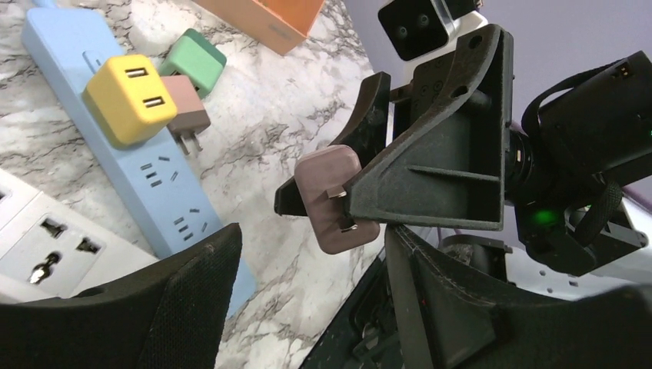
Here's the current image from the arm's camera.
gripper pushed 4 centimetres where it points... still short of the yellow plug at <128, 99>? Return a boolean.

True

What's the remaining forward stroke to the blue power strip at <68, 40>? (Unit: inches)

4.8 inches.

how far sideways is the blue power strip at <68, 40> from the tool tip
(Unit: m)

Left: 0.153 metres.

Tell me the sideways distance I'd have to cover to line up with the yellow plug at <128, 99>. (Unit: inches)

Left: 4.0 inches.

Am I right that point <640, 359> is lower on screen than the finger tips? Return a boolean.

True.

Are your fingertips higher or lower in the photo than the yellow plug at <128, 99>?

Lower.

